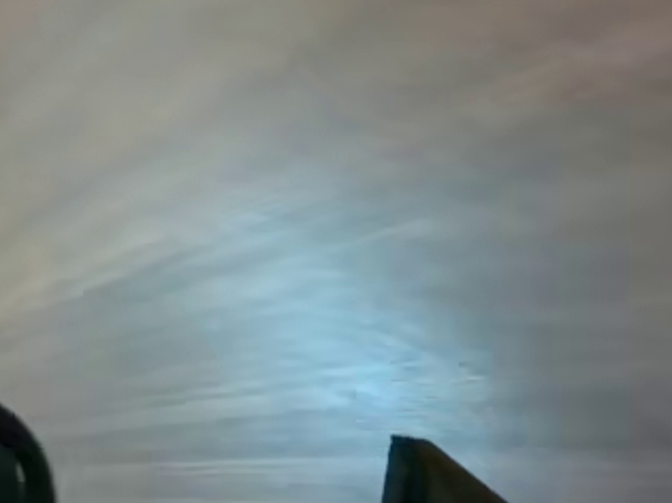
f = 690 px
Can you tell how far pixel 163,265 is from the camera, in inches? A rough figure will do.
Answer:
The depth is 11 inches.
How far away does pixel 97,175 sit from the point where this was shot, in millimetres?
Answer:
Estimated at 322 millimetres.
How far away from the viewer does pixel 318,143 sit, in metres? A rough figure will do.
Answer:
Approximately 0.23 metres.
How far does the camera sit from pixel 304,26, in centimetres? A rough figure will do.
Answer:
25 centimetres, roughly.
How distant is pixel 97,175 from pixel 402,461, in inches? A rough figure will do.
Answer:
~10 inches
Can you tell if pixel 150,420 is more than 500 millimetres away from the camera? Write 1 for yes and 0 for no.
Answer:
0
